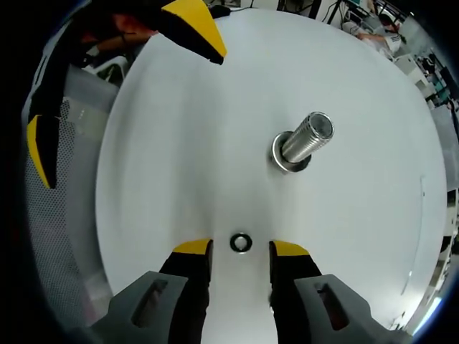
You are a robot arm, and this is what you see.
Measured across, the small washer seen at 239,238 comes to 1.9cm.
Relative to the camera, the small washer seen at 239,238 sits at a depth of 12.4cm.
